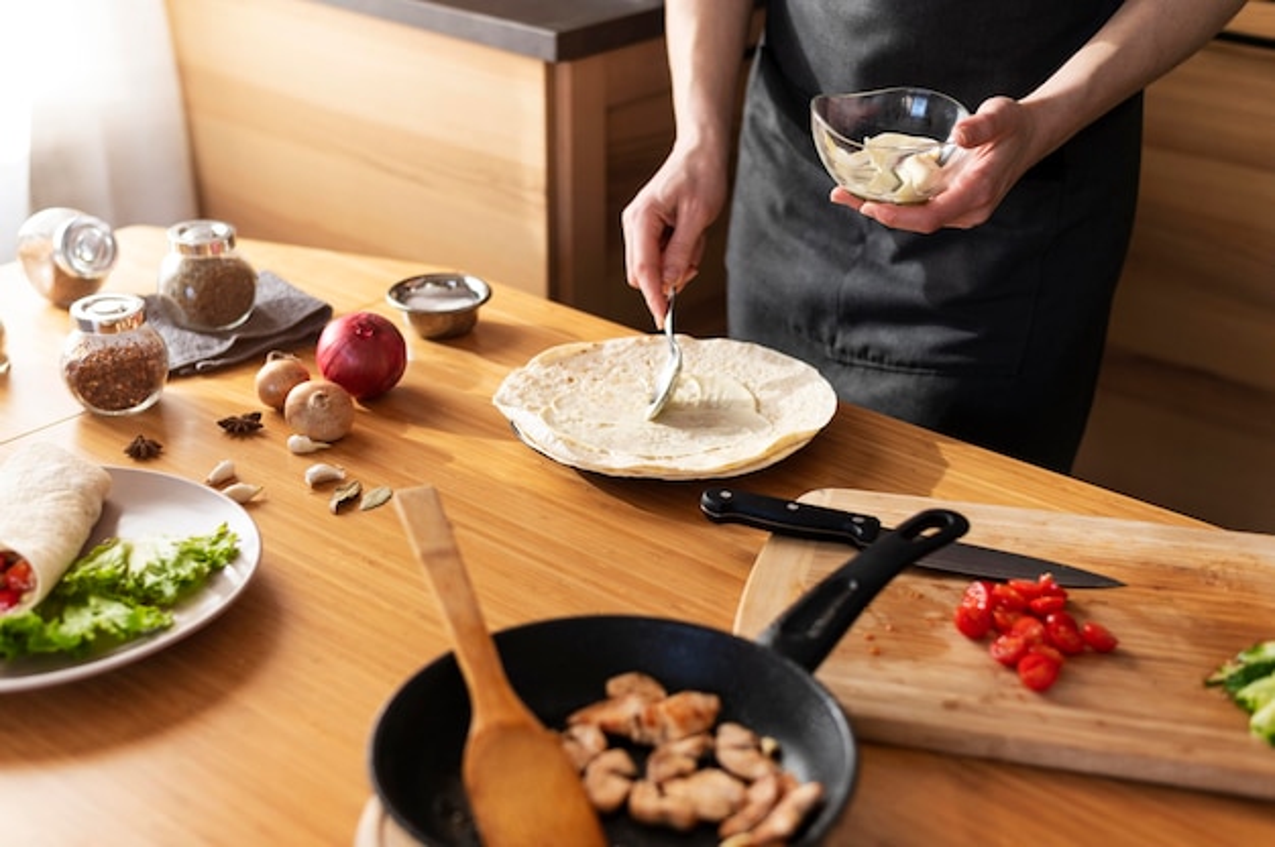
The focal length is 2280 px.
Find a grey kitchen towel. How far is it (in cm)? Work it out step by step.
Pixel: (247, 339)
Endpoints: (168, 345), (330, 308)
Size in the image = √((330 − 168)² + (345 − 308)²) = 166 px
Actual size ≈ 13.7 cm
Depth = focal length × actual size / size in the image = 2280 × 13.7 / 166 = 188.2 cm
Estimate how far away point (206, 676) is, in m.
1.440
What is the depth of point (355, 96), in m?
2.446
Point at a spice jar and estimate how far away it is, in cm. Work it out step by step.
Pixel: (115, 355)
Endpoints: (100, 294), (127, 414)
Size in the image = √((127 − 100)² + (414 − 294)²) = 123 px
Actual size ≈ 9.2 cm
Depth = focal length × actual size / size in the image = 2280 × 9.2 / 123 = 170.5 cm
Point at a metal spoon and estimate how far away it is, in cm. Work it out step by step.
Pixel: (669, 367)
Endpoints: (652, 420), (677, 292)
Size in the image = √((677 − 652)² + (420 − 292)²) = 130 px
Actual size ≈ 9.9 cm
Depth = focal length × actual size / size in the image = 2280 × 9.9 / 130 = 173.6 cm
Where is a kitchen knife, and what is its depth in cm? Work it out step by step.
Pixel: (870, 530)
Endpoints: (699, 501), (1123, 583)
Size in the image = √((1123 − 699)² + (583 − 501)²) = 432 px
Actual size ≈ 28.9 cm
Depth = focal length × actual size / size in the image = 2280 × 28.9 / 432 = 152.5 cm
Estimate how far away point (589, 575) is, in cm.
153.9
